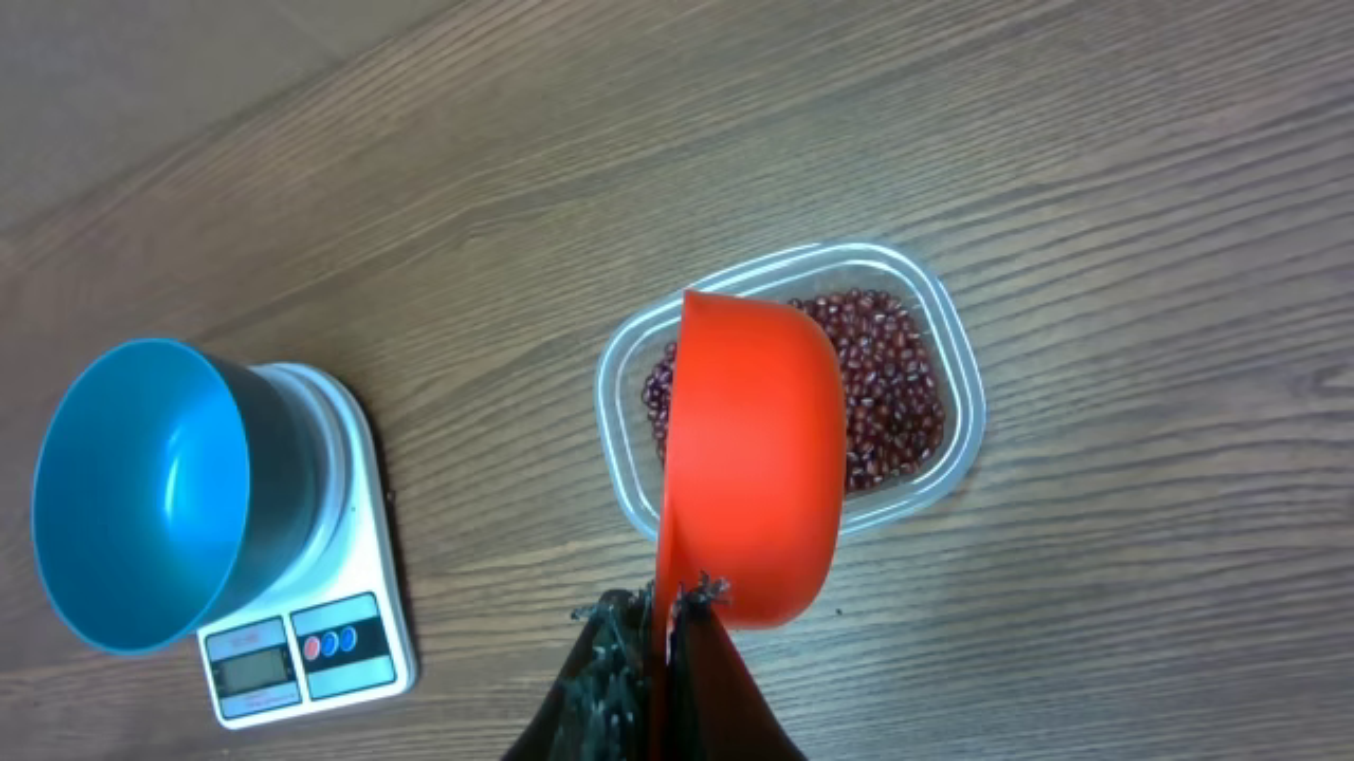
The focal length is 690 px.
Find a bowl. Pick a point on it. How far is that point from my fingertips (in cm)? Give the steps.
Where the fingertips would meet: at (670, 629), depth ~ 9.5 cm
Bowl: at (176, 478), depth ~ 43.7 cm
Forward = object depth - fingertip depth = 43.7 - 9.5 = 34.2 cm
Right of the fingertips ~ -31.8 cm
Down from the fingertips ~ 3.1 cm
Total distance = sqrt(forward**2 + right**2 + down**2) = sqrt(34.2**2 + (-31.8)**2 + 3.1**2) = 46.8 cm
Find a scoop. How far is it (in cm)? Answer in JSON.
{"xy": [758, 413], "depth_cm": 10.5}
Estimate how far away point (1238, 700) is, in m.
0.284
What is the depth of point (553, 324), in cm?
41.2
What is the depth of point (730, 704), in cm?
6.3
